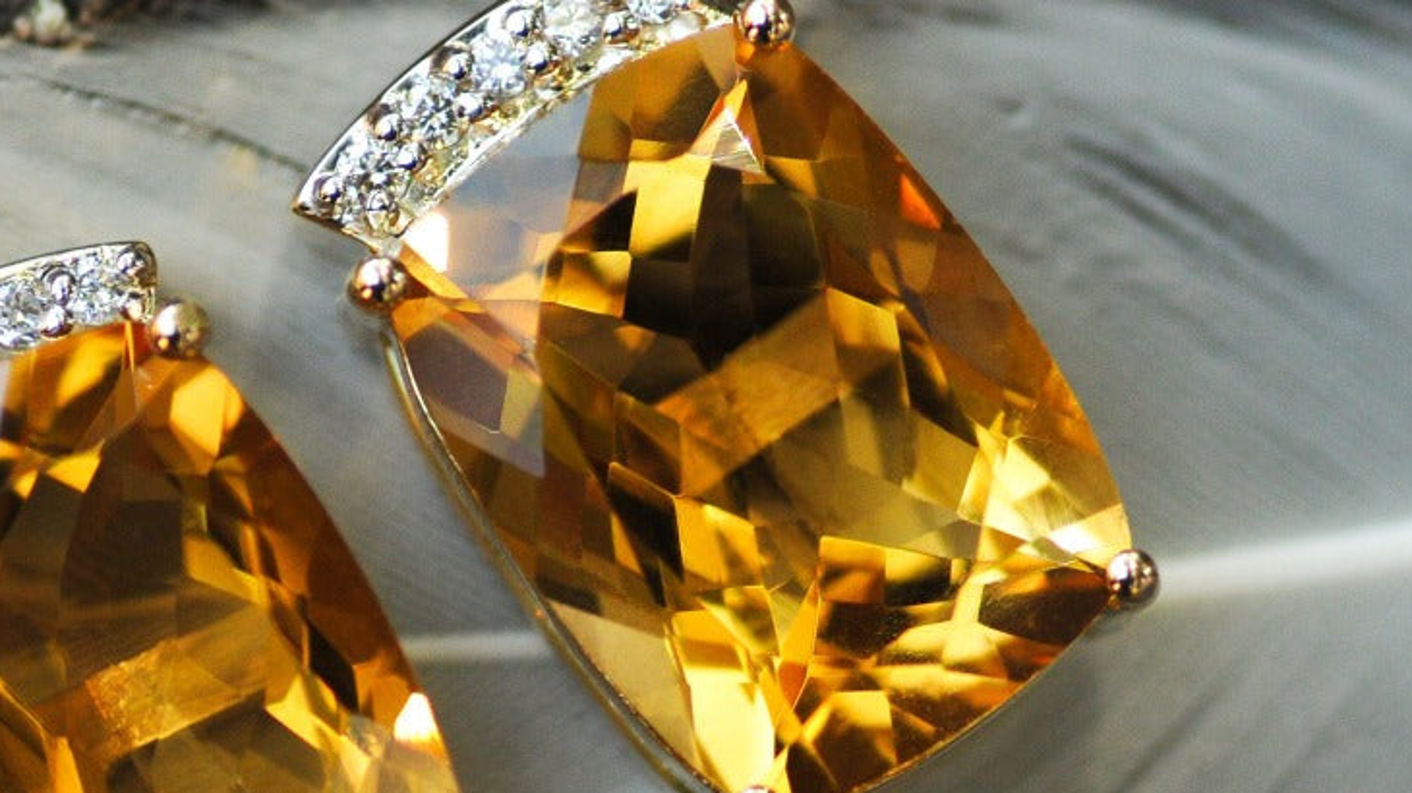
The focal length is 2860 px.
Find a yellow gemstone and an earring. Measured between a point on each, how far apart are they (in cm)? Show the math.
Yellow gemstone: pixel (124, 724), depth ≈ 5.3 cm
Earring: pixel (724, 383), depth ≈ 5.4 cm
Gap across the image ≈ 1.3 cm
Depth gap = 5.4 − 5.3 = 0.1 cm
Distance = √(gap across the image² + depth gap²) = √(1.3² + 0.1²) = 1.3 cm
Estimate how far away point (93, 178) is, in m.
0.057
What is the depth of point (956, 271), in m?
0.055
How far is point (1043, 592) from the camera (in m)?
0.055
